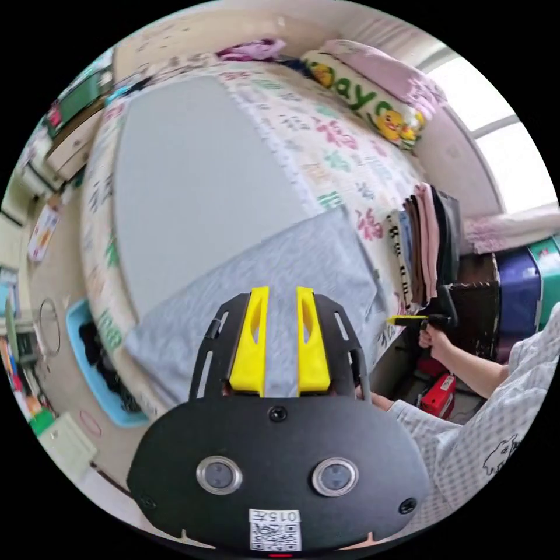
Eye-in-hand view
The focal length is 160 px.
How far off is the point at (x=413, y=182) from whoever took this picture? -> About 25.8 inches.
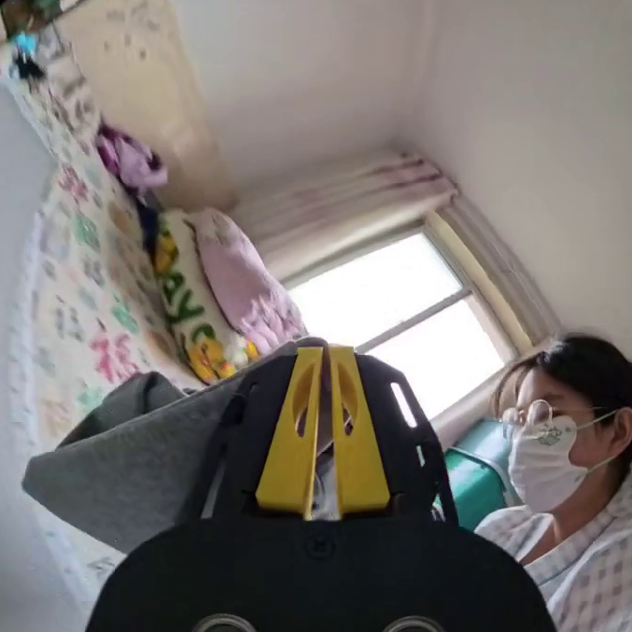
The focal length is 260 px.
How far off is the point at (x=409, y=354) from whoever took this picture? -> About 71.4 inches.
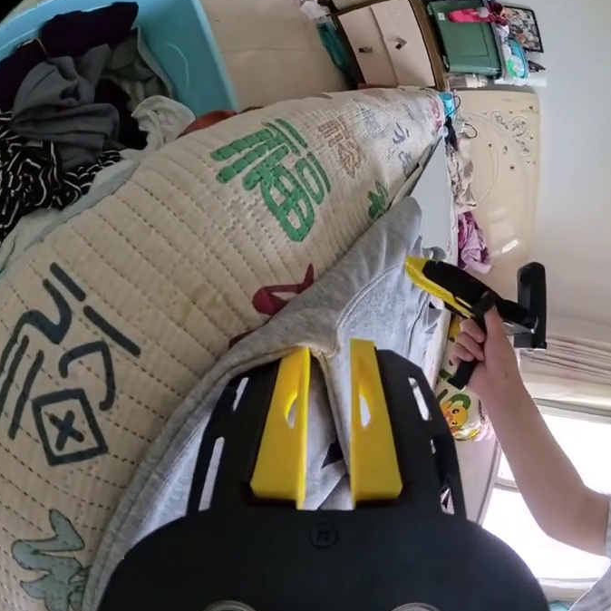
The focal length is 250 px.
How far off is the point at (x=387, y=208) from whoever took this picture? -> About 13.5 inches.
